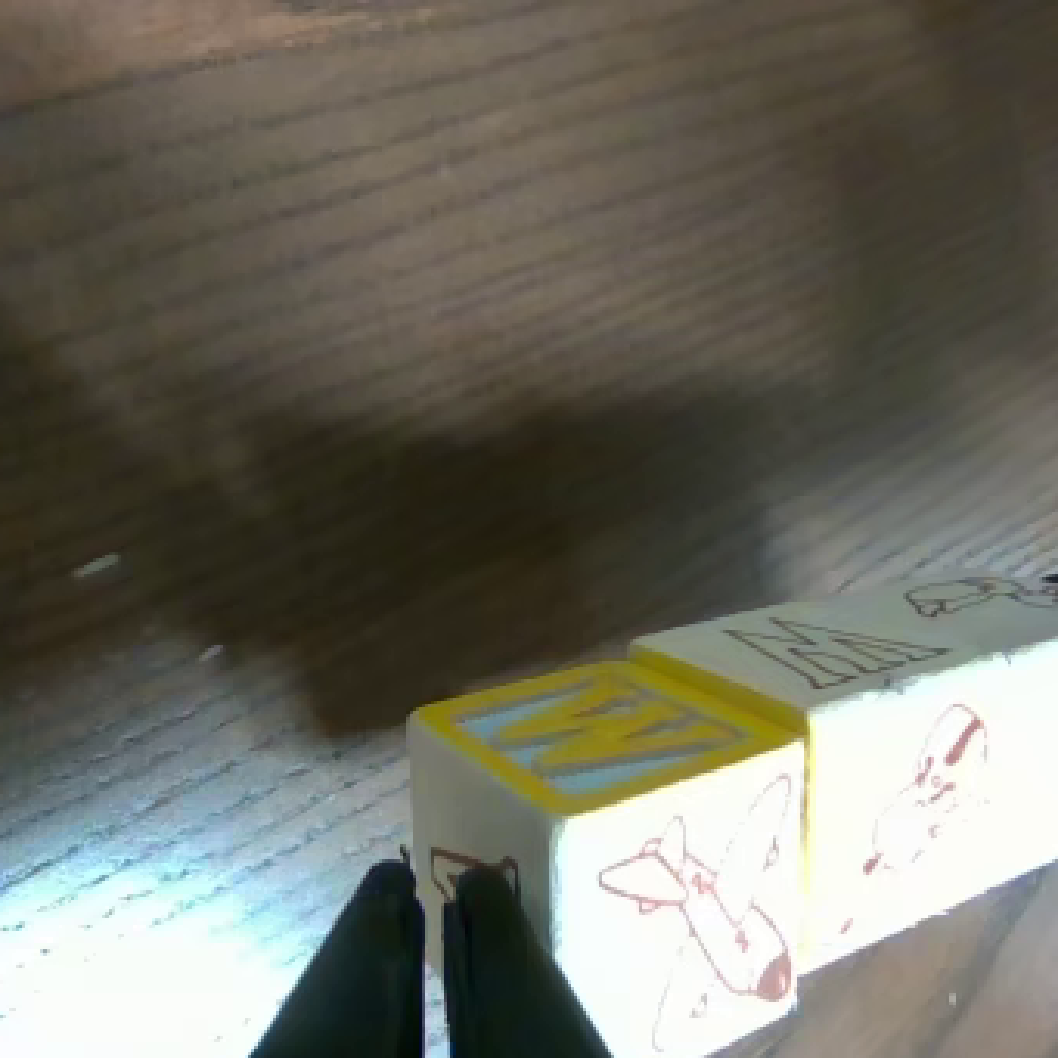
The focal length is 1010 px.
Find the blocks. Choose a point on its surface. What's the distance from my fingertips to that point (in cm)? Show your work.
Where the fingertips would meet: at (429, 917), depth ≈ 9.5 cm
Blocks: at (802, 811), depth ≈ 9.8 cm
Forward = object depth - fingertip depth = 9.8 - 9.5 = 0.3 cm
Right of the fingertips ≈ 3.6 cm
Down from the fingertips ≈ -0.9 cm
Total distance = √(forward² + right² + down²) = √(0.3² + 3.6² + (-0.9)²) = 3.7 cm
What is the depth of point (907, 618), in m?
0.122
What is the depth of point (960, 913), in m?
0.205
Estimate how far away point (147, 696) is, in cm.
12.3
